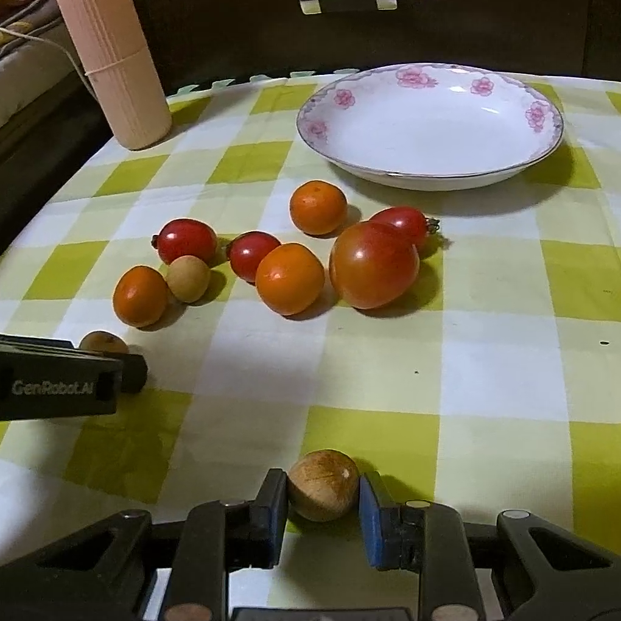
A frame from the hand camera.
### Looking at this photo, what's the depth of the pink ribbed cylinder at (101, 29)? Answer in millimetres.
249 mm.

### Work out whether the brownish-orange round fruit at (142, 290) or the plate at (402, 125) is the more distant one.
The plate.

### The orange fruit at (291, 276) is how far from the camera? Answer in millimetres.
207 mm.

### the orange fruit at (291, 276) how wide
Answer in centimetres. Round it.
3 cm.

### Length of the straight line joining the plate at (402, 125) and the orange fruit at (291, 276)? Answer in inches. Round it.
7 in.

